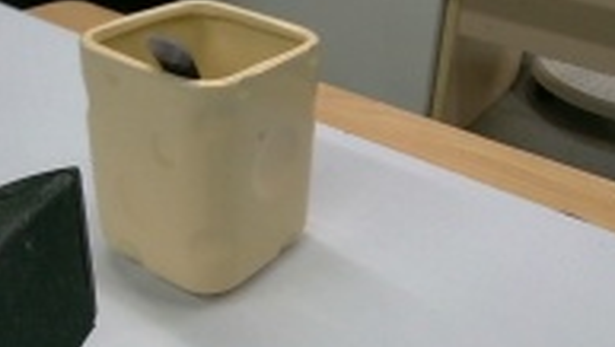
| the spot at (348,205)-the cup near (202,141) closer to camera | The cup near (202,141) |
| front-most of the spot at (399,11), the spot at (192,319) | The spot at (192,319) |
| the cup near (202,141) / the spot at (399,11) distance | 136.9 centimetres |
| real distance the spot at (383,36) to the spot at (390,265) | 133.1 centimetres |
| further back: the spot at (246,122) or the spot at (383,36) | The spot at (383,36) |
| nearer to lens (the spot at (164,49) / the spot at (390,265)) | The spot at (164,49) |
